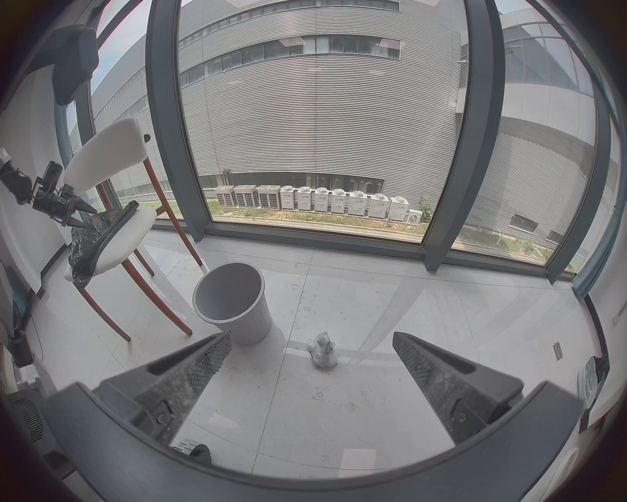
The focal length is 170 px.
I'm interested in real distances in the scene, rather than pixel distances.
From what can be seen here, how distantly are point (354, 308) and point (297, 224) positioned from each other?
552 millimetres

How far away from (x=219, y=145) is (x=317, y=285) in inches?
33.94

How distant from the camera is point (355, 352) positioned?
53.0 centimetres

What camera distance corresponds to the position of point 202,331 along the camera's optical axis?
568 millimetres

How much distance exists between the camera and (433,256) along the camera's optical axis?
0.738m

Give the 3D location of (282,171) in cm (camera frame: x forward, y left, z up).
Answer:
(77.2, 14.0, 38.8)

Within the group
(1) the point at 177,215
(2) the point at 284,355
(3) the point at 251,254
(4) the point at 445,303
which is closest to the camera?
(2) the point at 284,355

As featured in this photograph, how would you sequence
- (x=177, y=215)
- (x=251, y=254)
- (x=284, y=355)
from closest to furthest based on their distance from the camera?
(x=284, y=355) → (x=251, y=254) → (x=177, y=215)

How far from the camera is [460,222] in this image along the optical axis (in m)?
0.584

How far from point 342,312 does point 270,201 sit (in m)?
0.669

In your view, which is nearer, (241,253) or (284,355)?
(284,355)

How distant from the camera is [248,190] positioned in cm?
87.1

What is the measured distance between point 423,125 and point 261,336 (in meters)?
1.025

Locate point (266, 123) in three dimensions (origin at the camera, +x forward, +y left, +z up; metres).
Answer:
(0.628, 0.202, 0.571)

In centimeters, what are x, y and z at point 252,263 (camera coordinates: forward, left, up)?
(86.4, 31.3, -5.8)

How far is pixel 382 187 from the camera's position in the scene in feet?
2.387

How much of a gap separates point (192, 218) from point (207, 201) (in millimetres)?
143

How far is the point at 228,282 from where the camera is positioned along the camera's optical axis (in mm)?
543

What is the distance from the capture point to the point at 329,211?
0.870 metres

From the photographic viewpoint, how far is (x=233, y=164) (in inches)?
30.96

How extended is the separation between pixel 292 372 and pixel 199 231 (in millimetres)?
1027

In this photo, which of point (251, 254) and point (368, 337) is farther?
point (251, 254)

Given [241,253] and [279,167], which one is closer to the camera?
[279,167]
